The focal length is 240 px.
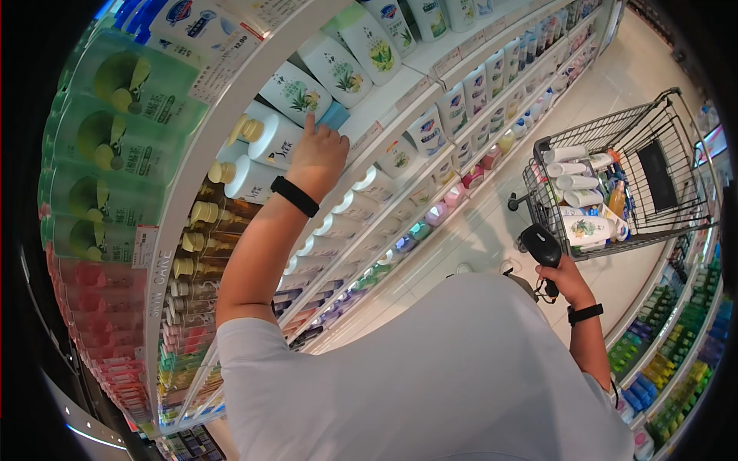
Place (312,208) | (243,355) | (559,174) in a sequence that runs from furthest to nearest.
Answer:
(559,174)
(312,208)
(243,355)

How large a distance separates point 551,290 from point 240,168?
2.144 ft

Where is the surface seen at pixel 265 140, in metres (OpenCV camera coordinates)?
(-0.173, -0.152, 0.305)

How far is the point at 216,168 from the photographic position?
28.1 cm

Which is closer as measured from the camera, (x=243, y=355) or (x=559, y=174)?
(x=243, y=355)

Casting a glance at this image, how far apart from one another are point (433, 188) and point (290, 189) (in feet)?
2.346

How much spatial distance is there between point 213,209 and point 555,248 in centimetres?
63.0

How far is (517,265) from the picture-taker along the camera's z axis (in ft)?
3.813

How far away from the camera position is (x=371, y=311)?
201.8 centimetres

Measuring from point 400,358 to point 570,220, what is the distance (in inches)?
25.01

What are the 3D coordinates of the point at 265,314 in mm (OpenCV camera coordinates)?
(-152, 97, 277)

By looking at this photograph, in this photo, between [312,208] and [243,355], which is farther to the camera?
[312,208]

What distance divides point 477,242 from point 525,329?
3.553ft

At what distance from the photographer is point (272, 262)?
281 millimetres

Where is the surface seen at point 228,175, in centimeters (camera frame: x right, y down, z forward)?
(-23.8, -10.4, 30.6)

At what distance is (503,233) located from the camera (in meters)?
1.194

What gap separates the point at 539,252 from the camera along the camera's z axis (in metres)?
0.386

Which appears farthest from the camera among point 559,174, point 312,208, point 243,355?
point 559,174

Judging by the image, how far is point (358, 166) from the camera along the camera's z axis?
1.505ft

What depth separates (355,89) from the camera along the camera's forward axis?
0.413 meters

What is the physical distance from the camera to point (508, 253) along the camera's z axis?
1200mm

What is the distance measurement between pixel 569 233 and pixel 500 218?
0.728 m
